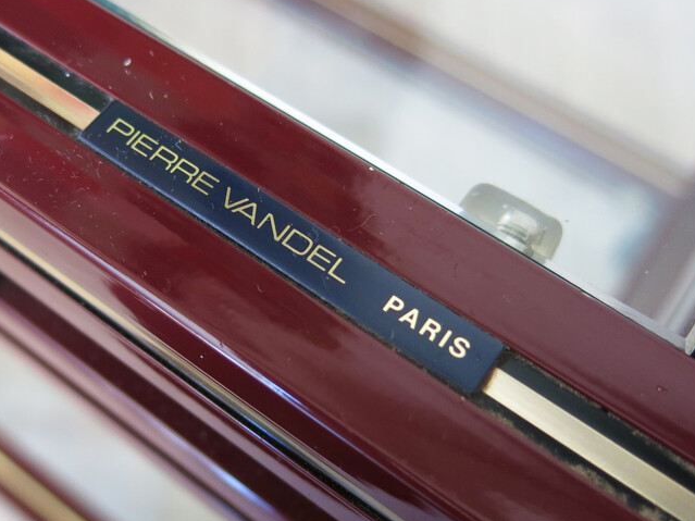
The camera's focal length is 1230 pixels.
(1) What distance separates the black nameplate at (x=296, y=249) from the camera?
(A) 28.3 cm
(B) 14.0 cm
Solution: B
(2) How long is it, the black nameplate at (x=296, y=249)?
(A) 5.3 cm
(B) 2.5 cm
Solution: A
